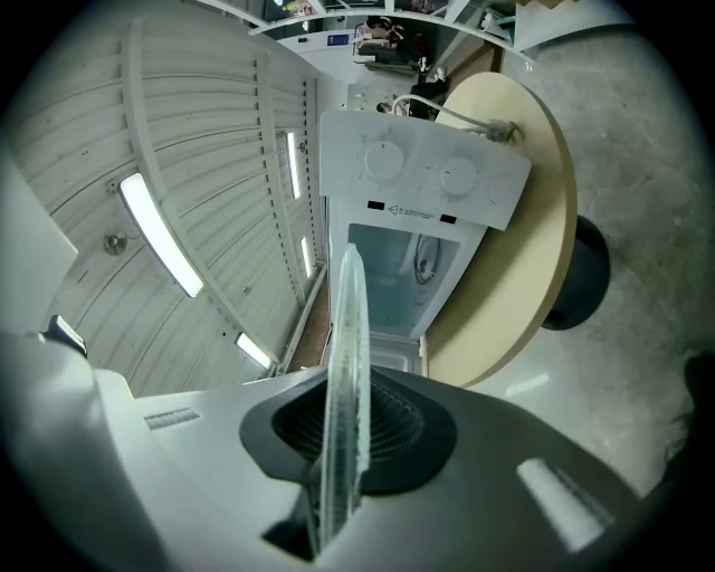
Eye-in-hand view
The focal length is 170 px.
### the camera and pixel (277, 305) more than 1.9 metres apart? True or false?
true

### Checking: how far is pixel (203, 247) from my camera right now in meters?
approx. 1.71 metres

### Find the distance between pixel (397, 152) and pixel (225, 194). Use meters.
approx. 2.75 metres

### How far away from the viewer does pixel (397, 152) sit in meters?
approx. 0.15 metres

